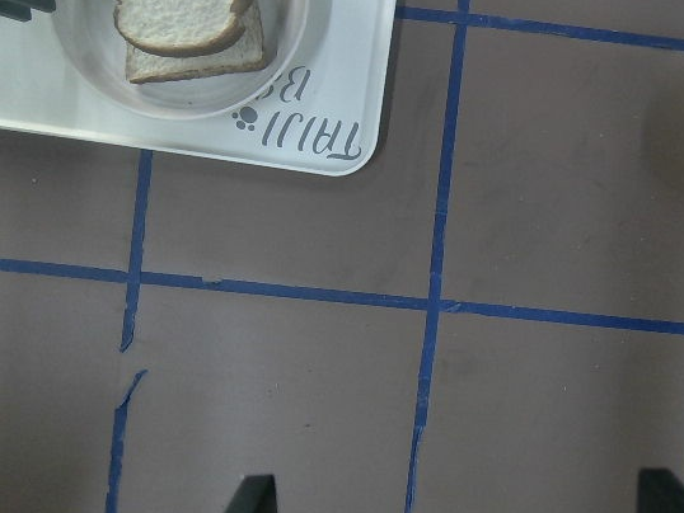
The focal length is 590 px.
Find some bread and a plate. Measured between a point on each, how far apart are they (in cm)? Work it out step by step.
Bread: pixel (179, 12), depth ≈ 43.8 cm
Plate: pixel (94, 46), depth ≈ 47.6 cm
Difference across the image ≈ 8.5 cm
Depth difference = 47.6 − 43.8 = 3.8 cm
Straight-line distance = √(difference across the image² + depth difference²) = √(8.5² + 3.8²) = 9.3 cm
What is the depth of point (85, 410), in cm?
47.6
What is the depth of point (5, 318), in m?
0.47
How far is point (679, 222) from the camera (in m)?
0.50
